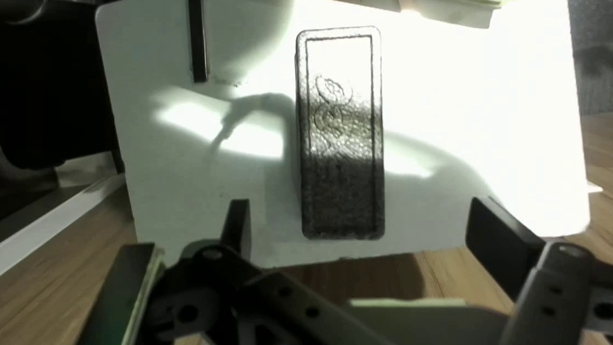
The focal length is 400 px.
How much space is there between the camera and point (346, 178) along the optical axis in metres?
0.26

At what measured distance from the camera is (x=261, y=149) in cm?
27.8

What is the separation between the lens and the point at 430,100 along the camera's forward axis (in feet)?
0.85

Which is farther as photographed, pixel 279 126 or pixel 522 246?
pixel 279 126

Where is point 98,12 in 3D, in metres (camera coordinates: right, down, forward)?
(-0.149, -0.115, 0.283)

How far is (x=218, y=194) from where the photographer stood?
285 millimetres

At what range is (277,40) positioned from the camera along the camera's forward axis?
10.44 inches

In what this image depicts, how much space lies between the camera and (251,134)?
0.28 m

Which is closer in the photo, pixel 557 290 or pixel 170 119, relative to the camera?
pixel 557 290

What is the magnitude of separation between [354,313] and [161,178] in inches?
9.35

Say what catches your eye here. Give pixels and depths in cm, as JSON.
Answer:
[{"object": "thin dark strip", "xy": [199, 37], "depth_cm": 27.2}, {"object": "black oblong block", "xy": [341, 139], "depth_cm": 25.3}]

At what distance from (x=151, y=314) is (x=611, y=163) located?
3.046 ft

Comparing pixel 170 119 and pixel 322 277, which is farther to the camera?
pixel 322 277

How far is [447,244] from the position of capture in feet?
0.85

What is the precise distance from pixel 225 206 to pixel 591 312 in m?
0.22

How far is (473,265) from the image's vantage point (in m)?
0.55

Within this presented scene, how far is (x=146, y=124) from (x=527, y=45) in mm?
254

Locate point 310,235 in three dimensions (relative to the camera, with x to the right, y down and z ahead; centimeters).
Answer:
(0.2, 4.1, 26.3)
